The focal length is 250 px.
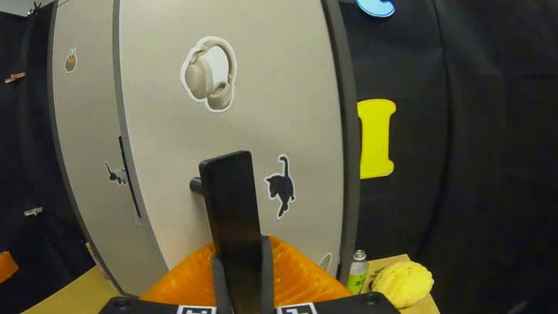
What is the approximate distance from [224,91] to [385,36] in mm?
531

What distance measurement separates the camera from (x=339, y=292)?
8.5 cm

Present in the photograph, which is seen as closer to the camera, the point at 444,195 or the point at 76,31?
the point at 76,31

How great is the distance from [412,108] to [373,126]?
0.126 m

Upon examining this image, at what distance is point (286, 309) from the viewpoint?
0.236ft

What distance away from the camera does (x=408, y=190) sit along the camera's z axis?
580 millimetres

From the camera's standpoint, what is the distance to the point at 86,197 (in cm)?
24.1

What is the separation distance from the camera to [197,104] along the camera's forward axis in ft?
0.410

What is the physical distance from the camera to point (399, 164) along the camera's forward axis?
1.824ft

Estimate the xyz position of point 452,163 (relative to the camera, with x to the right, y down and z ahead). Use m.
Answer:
(0.462, 0.036, 0.535)

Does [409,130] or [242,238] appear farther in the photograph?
[409,130]

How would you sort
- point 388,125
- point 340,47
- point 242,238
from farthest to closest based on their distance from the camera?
point 388,125
point 340,47
point 242,238

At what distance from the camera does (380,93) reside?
1.673 ft

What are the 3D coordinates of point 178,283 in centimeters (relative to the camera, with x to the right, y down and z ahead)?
(-4.1, 6.5, 9.0)

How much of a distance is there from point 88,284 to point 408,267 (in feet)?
2.234

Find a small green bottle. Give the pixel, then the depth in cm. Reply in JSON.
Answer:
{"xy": [357, 271], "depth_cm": 31.7}

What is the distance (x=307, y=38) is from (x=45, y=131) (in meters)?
1.014

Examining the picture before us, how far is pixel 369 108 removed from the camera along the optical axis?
51.1 centimetres
